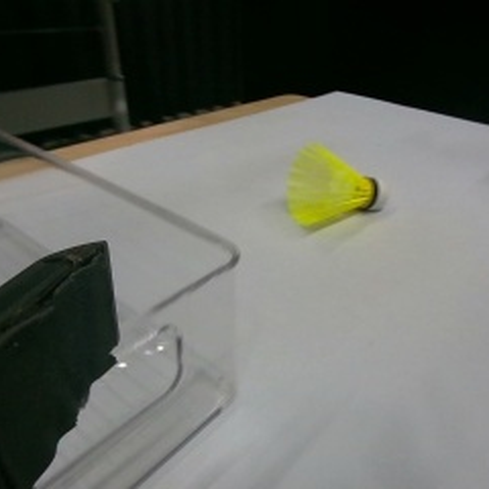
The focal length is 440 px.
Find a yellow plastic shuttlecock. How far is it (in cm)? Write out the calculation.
Pixel: (331, 190)
Opposite edges: (288, 185), (377, 185)
Span in the image = 377 - 288 = 89 px
Physical span ≈ 7.4 cm
Depth = focal length · physical span / span in the image = 440 · 7.4 / 89 = 36.6 cm
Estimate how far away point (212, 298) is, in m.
0.160
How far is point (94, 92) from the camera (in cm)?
160.5
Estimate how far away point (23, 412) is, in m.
0.061
